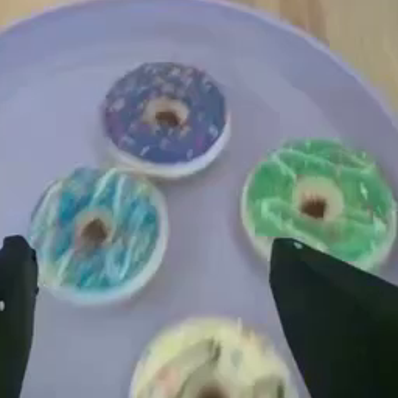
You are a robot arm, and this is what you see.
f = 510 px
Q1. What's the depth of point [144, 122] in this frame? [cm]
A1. Roughly 18.2 centimetres from the viewpoint.

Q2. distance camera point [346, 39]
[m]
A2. The depth is 0.224 metres.

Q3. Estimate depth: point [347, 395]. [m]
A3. 0.086 metres, roughly.

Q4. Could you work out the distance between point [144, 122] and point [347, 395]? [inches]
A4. Roughly 4.8 inches in a straight line.

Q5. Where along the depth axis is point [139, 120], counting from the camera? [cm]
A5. Roughly 18.3 centimetres.

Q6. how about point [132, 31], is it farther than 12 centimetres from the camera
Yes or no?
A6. Yes.

